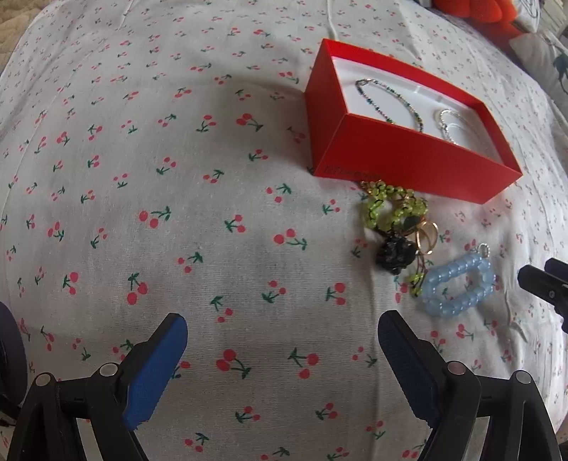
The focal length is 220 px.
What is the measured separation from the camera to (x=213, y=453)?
0.318 ft

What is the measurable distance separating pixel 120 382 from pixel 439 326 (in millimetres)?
178

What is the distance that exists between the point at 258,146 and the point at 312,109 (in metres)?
0.053

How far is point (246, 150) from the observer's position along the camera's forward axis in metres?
0.162

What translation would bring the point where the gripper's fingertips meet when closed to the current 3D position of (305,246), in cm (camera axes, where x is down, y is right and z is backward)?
(-3.0, 1.3, -2.1)

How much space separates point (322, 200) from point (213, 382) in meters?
0.123

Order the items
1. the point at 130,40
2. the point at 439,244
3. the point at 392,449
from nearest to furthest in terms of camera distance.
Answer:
the point at 392,449 < the point at 439,244 < the point at 130,40

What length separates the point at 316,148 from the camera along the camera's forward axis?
16.4cm

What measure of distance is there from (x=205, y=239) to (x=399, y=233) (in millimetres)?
122

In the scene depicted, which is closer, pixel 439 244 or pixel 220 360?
pixel 220 360

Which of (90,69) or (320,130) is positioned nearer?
(320,130)

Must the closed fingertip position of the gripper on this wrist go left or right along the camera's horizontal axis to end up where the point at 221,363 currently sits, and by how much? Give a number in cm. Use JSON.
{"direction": "left", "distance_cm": 3.2}

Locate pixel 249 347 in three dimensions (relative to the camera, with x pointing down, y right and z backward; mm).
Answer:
(56, -18, -125)

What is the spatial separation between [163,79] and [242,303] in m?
0.197

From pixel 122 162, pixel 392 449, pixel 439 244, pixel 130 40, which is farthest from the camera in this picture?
pixel 130 40

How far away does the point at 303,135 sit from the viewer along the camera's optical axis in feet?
0.589

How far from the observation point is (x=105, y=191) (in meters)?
0.139

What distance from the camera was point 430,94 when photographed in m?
0.182

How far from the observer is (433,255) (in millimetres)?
169

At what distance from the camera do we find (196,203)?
0.479ft

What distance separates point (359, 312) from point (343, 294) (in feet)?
0.046

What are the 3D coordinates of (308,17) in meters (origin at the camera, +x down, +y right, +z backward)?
(-0.296, 0.032, -0.255)

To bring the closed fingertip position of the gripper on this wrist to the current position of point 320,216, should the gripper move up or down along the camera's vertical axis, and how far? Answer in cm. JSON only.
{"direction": "up", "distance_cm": 4.9}

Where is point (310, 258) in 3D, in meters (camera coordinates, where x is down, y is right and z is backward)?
(0.011, 0.015, -0.149)

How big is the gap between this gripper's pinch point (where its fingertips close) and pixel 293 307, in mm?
9

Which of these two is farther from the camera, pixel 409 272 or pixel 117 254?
pixel 409 272

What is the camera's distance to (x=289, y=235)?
152 millimetres
